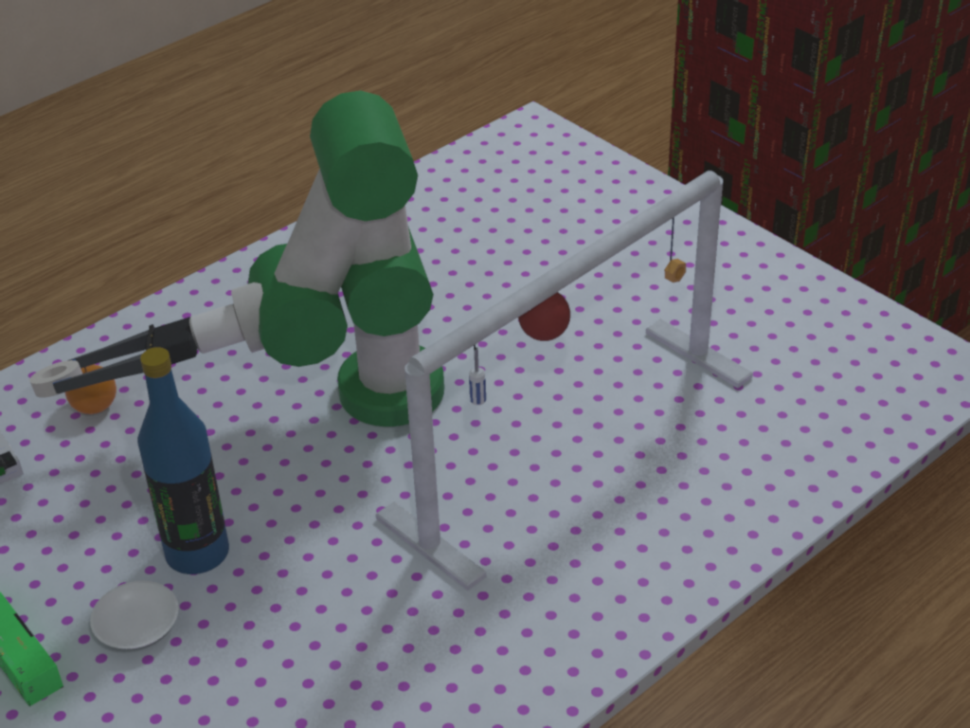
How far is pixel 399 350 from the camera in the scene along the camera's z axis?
6.402 feet

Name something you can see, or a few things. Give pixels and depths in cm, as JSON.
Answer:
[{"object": "nut", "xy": [674, 270], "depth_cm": 191.2}, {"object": "screwdriver", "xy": [476, 383], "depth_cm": 173.5}]

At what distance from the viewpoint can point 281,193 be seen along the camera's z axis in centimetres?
401.1

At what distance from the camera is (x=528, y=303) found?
1.72 m

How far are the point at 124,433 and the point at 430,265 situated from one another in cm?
51.1

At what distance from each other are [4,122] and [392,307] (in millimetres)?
2774

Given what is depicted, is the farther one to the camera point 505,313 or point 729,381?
point 729,381

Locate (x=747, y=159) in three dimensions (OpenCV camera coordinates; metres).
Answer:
(0.471, -0.365, 2.802)

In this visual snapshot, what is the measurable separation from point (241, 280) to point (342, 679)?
737 mm

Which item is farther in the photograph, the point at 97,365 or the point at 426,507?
the point at 97,365

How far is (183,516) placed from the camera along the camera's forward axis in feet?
5.75

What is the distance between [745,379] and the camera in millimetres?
2037

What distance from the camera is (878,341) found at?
209.8 cm

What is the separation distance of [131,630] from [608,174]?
106.3 centimetres

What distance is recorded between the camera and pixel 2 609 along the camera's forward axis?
5.694 feet

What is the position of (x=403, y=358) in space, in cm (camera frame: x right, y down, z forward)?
(-10.3, -0.7, 196.3)

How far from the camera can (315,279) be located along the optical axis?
1848 mm

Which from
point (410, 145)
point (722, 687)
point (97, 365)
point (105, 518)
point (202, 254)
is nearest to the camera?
point (105, 518)
